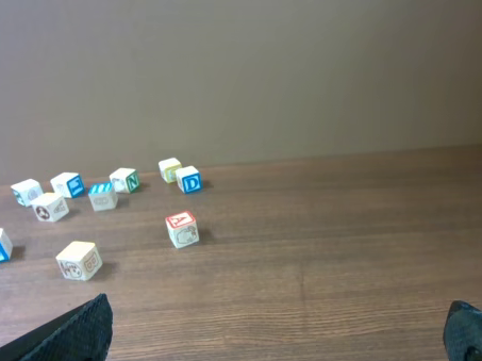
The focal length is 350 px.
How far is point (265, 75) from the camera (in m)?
0.566
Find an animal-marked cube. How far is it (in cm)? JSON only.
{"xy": [181, 223], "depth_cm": 42.0}
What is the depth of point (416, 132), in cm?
64.1
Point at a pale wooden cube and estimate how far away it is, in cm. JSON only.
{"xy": [51, 209], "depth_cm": 48.5}
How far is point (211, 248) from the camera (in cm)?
42.3
